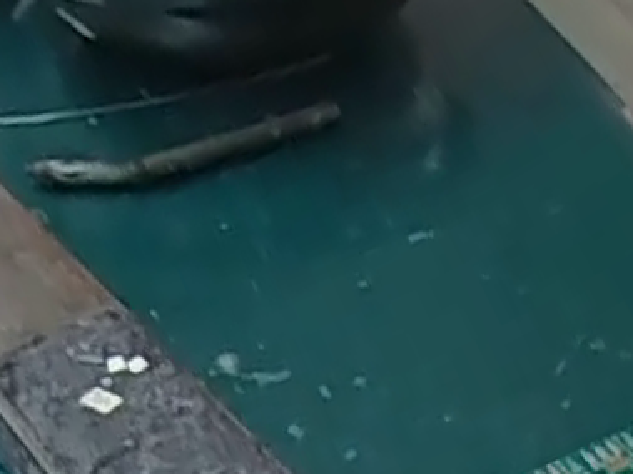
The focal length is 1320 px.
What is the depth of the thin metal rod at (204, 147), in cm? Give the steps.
Edges: (36, 180), (340, 118)
Physical size ≈ 6.8 cm
Size in pixels = √((340 - 36)² + (180 - 118)²) = 310 px
Distance from the camera = focal length × physical size / size in pixels = 1320 × 6.8 / 310 = 29.0 cm
